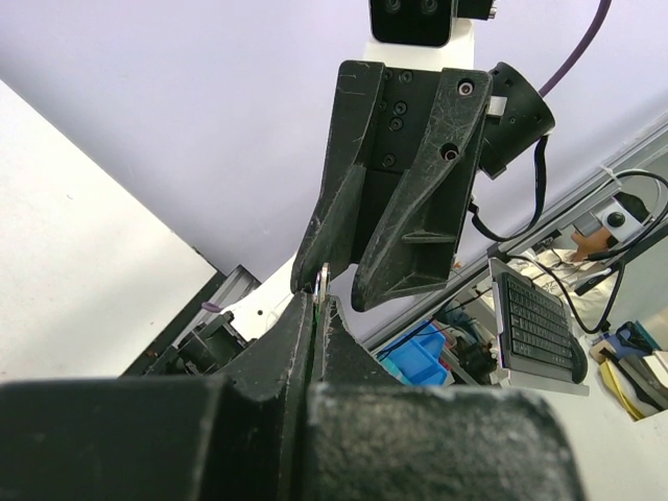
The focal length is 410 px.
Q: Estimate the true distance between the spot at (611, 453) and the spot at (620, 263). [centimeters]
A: The spot at (620, 263) lies at a distance from the spot at (611, 453) of about 218.1 cm.
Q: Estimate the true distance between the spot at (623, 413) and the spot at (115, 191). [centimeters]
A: The spot at (115, 191) lies at a distance from the spot at (623, 413) of about 259.5 cm.
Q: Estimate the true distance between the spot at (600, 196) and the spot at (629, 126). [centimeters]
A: The spot at (629, 126) lies at a distance from the spot at (600, 196) of about 10.5 cm.
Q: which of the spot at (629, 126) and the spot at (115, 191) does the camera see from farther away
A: Between the spot at (629, 126) and the spot at (115, 191), the greater distance from the camera belongs to the spot at (115, 191).
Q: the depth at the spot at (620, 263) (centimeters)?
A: The spot at (620, 263) appears at a camera distance of 46.4 cm.
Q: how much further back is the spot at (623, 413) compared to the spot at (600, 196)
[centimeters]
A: The depth of the spot at (623, 413) exceeds that of the spot at (600, 196) by 155.7 cm.
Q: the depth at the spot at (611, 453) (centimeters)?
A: The image puts the spot at (611, 453) at a depth of 206.4 cm.
